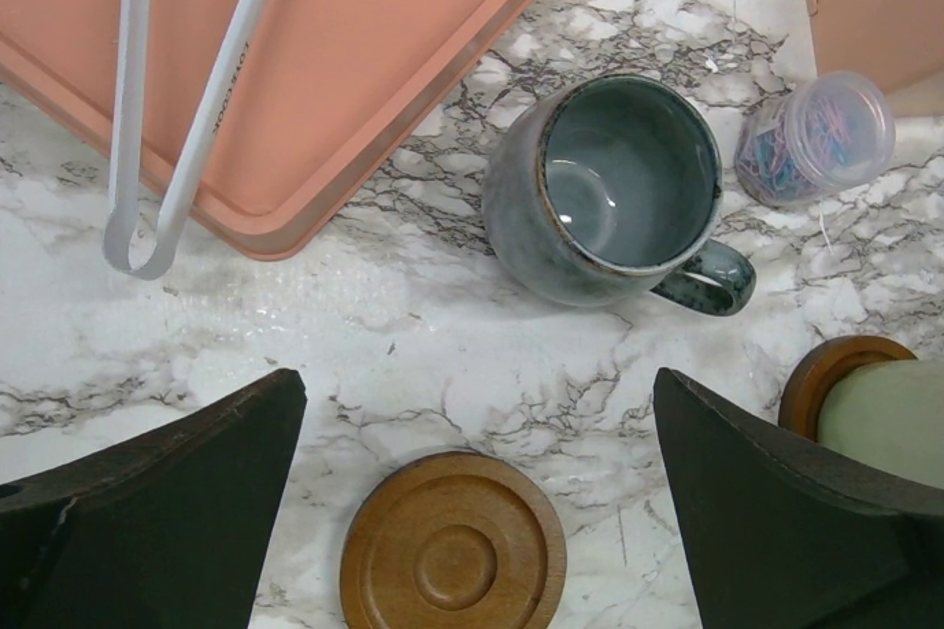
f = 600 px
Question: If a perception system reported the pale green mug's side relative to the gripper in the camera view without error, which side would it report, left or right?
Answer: right

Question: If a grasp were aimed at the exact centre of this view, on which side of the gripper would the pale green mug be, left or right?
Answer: right

